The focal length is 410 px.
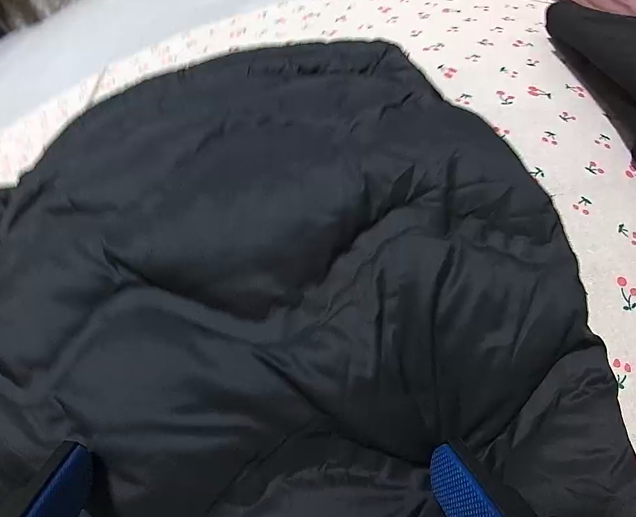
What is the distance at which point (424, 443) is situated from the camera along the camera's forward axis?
108 mm

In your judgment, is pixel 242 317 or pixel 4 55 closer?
pixel 242 317

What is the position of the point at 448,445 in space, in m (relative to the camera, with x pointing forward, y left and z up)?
(0.098, -0.037, -0.049)

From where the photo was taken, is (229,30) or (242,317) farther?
(229,30)

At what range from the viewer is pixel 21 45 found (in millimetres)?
832

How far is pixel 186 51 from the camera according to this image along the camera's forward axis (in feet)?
1.29

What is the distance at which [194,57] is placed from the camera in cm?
37.6

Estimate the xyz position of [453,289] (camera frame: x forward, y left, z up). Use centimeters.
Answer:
(11.4, -3.9, -0.8)

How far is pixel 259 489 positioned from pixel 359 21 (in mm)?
395

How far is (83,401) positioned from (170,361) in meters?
0.03

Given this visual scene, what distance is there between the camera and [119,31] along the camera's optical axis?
53.4cm

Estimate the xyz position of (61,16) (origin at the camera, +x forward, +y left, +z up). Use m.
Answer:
(0.877, 0.702, 0.759)

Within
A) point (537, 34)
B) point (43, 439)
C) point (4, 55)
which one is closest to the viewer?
point (43, 439)

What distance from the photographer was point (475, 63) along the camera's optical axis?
280 mm

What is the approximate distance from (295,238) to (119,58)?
0.49 m

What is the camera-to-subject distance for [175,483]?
0.10 m

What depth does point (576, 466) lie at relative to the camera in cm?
9.4

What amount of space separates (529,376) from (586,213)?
0.13m

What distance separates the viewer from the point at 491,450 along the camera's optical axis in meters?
0.11

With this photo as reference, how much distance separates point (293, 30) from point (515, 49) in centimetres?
21.0

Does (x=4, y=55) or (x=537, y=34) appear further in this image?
(x=4, y=55)

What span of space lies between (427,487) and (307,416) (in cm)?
4.2

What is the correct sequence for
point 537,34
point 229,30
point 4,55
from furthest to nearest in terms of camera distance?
point 4,55, point 229,30, point 537,34
